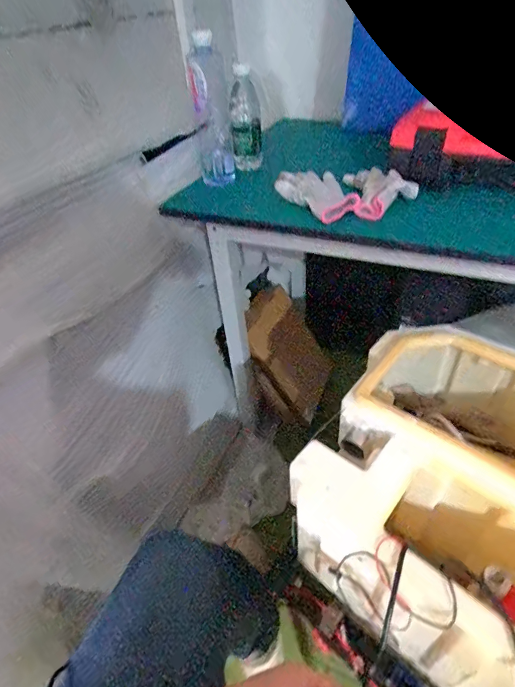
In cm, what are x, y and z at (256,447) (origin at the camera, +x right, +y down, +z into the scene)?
(-0.4, 30.7, 114.9)

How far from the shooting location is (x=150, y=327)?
30.23 inches

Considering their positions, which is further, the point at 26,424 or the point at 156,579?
the point at 156,579

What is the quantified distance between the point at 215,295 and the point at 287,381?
393 millimetres

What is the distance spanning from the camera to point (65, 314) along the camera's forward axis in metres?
0.561

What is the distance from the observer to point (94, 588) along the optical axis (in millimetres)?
608

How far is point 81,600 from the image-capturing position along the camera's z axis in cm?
59.6

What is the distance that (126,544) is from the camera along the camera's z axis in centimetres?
64.7

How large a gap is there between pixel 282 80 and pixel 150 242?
0.765 m

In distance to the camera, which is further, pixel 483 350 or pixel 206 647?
pixel 206 647

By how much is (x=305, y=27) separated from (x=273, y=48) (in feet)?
0.389

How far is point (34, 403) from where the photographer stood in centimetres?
53.6

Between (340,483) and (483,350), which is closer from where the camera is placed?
(340,483)

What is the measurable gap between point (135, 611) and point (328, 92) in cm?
143.7

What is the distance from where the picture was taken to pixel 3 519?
0.506 metres

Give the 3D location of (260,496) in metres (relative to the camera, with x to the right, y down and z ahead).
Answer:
(0.008, 0.388, 0.988)

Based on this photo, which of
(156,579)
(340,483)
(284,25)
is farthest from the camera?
(284,25)

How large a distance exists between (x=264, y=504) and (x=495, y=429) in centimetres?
56.5

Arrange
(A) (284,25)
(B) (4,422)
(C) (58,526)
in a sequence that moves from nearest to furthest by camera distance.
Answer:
(B) (4,422) → (C) (58,526) → (A) (284,25)

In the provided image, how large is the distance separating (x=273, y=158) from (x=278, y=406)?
654 millimetres

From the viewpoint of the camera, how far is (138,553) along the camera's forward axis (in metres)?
0.657

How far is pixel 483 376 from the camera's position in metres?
0.645

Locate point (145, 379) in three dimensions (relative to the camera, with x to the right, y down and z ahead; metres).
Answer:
(-0.210, 0.068, 0.731)
